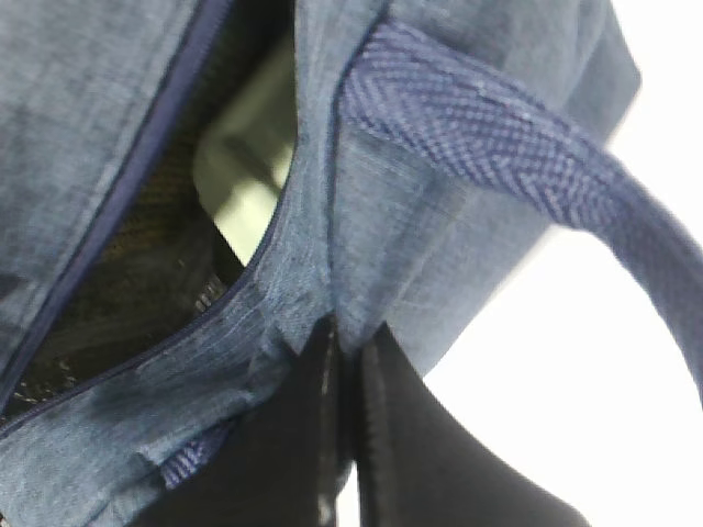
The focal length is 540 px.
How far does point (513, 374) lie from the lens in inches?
10.83

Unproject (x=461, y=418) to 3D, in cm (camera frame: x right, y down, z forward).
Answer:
(5.7, 9.3, 28.7)

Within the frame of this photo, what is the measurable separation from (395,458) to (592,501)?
0.238 m

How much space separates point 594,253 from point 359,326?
0.632 feet

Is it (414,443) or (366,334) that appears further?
(366,334)

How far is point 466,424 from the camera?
285mm

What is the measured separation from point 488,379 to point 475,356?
13 mm

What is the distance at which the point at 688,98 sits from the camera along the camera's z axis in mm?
250

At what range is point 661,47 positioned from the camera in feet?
0.841

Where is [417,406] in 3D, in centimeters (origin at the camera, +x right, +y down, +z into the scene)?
(1.0, 2.5, 8.2)

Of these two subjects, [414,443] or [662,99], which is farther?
[662,99]

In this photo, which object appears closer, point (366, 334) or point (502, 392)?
point (366, 334)

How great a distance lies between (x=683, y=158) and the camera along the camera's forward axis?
24.7cm

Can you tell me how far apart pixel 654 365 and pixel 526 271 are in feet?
0.229

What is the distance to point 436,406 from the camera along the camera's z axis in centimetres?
8.3

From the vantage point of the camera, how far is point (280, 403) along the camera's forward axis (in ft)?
0.276

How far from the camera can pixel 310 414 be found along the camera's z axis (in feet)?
0.264
